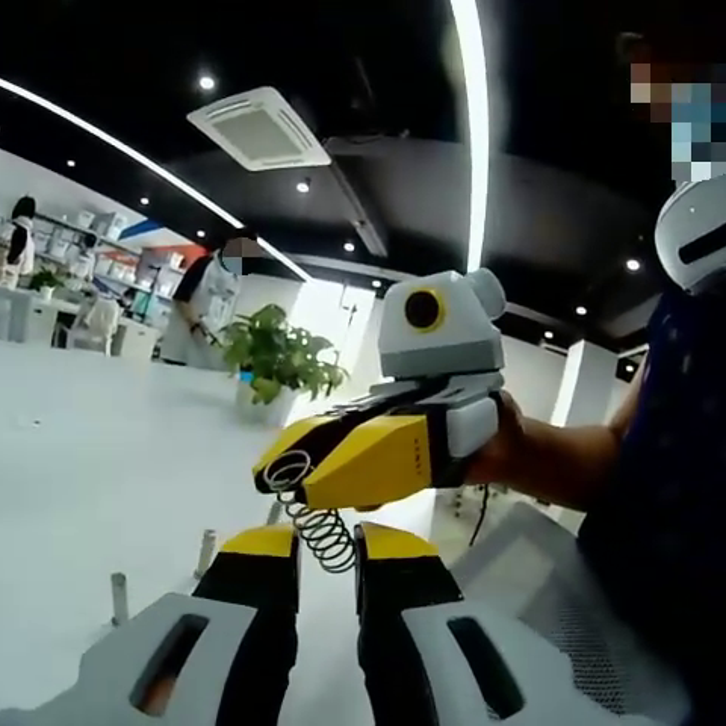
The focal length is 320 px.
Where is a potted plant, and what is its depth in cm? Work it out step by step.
Pixel: (273, 354)
Edge pixels: (247, 316), (297, 394)
Apparent size = sqrt((297 - 247)**2 + (394 - 316)**2) = 93 px
Actual size ~ 27.3 cm
Distance from the camera = focal length * actual size / apparent size = 320 * 27.3 / 93 = 93.9 cm
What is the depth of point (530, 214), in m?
2.55
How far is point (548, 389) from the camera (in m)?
4.60
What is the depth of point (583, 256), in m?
2.74
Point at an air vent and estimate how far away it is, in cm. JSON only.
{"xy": [256, 127], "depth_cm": 188.3}
